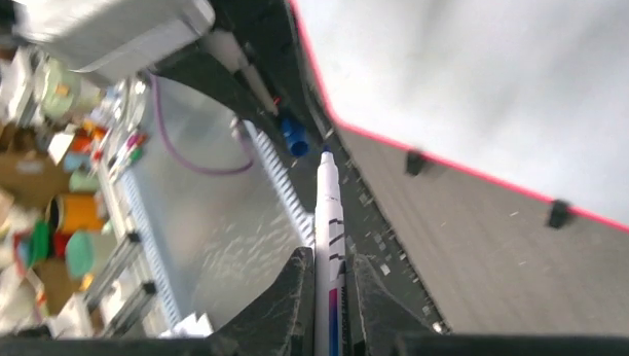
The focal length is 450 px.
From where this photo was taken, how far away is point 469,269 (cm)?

I'd estimate 46.2 cm.

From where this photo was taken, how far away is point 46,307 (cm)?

I'd estimate 237.9 cm.

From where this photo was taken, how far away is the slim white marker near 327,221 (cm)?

I'd estimate 14.4 cm.

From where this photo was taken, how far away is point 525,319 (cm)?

I'd estimate 41.9 cm.

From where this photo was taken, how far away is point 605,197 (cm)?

I'd estimate 34.4 cm.

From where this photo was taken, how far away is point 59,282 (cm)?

I'd estimate 251.3 cm.

